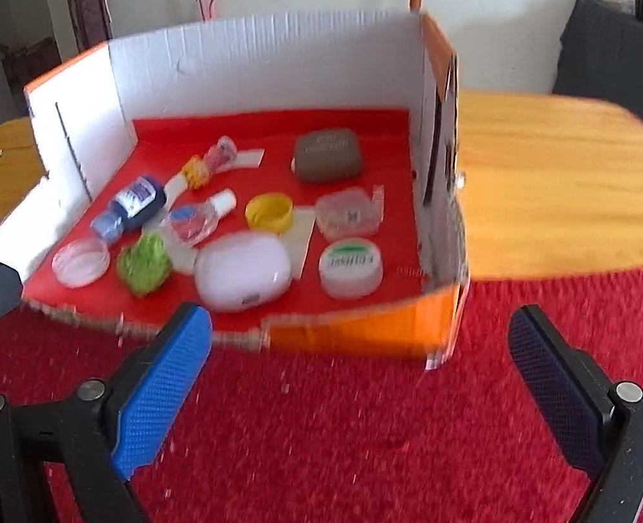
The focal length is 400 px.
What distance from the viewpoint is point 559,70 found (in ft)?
3.422

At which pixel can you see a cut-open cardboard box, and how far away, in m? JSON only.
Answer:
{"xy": [265, 51], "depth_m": 0.281}

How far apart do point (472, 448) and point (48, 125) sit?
1.089ft

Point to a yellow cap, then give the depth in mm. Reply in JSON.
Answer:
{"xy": [269, 211], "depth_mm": 257}

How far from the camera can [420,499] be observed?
13.6 centimetres

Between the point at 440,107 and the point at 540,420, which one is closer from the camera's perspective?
the point at 540,420

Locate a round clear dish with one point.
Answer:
[81, 263]

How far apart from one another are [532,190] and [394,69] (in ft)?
0.467

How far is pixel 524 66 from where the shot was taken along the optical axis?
3.606 feet

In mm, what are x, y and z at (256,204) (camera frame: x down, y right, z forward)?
(-37, -43, 257)

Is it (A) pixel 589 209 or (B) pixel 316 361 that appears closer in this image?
(B) pixel 316 361

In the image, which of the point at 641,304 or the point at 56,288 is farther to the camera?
the point at 56,288

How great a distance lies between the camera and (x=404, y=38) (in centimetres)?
25.4

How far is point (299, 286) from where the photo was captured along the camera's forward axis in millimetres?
214

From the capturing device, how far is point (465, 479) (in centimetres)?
13.9

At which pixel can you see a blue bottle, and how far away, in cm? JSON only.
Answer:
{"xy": [134, 202], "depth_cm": 24.8}

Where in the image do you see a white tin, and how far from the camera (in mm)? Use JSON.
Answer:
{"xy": [351, 266], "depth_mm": 198}

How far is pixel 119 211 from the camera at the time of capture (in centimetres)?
24.4

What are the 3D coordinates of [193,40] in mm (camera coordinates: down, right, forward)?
(-177, -111, 279)

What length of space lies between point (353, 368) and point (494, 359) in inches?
2.67

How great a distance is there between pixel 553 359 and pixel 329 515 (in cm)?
11.0

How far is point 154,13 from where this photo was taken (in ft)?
3.896

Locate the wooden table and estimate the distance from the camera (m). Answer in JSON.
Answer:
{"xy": [572, 173], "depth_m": 0.278}
